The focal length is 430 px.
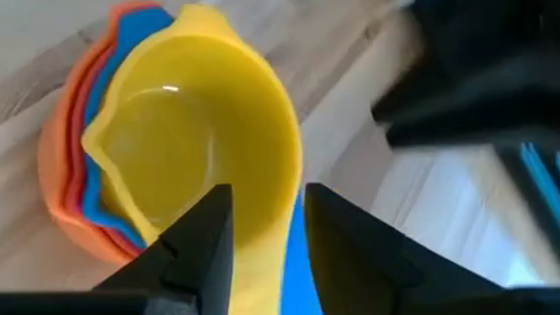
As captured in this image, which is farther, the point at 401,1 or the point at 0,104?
the point at 401,1

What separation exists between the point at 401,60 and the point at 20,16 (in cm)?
26.1

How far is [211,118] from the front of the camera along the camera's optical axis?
0.530 ft

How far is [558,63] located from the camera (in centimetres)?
15.3

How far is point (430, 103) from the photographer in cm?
17.5

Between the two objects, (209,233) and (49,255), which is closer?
(209,233)

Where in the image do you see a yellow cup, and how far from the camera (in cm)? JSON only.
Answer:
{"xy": [191, 146], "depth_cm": 16.1}

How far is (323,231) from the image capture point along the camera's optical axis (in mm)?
91

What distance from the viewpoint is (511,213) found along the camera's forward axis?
398 mm

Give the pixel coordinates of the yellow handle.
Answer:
[267,266]

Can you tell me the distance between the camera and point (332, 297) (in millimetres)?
88

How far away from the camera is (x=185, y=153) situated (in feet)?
0.527

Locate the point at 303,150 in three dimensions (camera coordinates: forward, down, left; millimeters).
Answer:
(246, -4, -12)

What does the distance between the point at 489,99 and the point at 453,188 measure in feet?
0.548

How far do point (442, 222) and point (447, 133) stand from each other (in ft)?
0.495

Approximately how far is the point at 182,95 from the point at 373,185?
6.38 inches

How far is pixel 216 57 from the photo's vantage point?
13.9cm

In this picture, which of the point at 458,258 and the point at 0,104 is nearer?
the point at 0,104

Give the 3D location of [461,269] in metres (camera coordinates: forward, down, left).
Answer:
(0.069, 0.017, -0.027)
